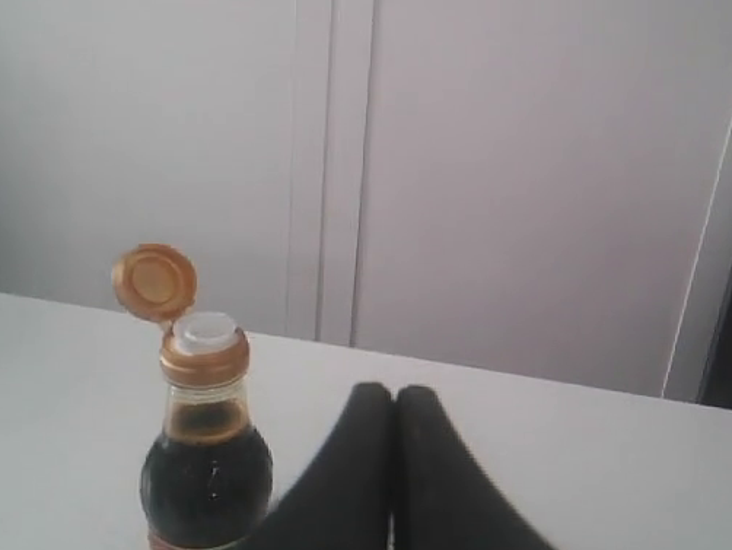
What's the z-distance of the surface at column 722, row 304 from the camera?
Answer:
1.136 metres
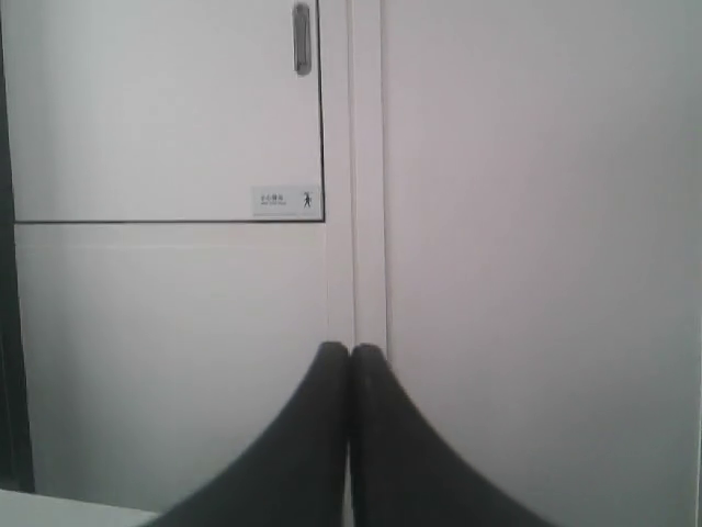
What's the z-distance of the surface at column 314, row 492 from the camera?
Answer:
0.064 metres
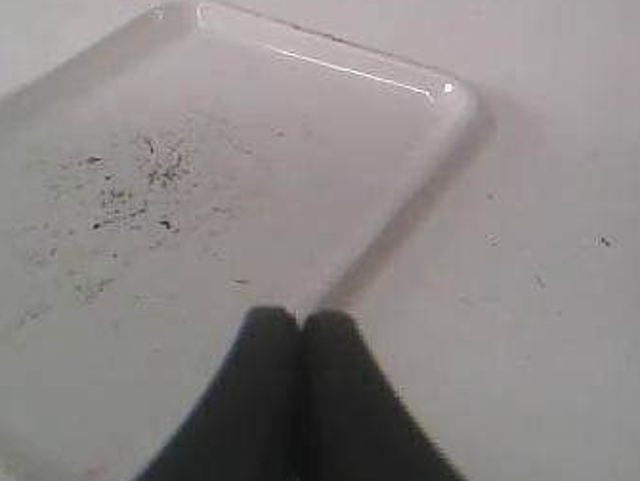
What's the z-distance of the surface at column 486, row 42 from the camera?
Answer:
0.478 metres
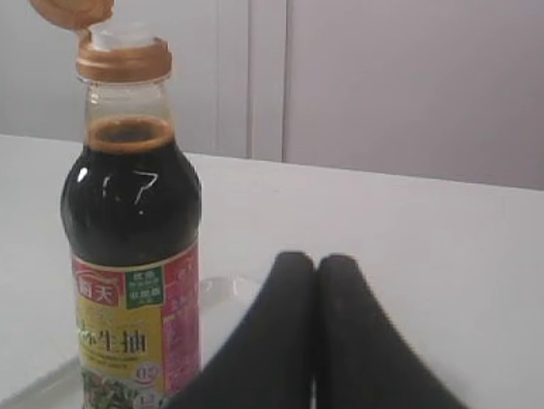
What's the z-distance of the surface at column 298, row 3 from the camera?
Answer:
1.135 metres
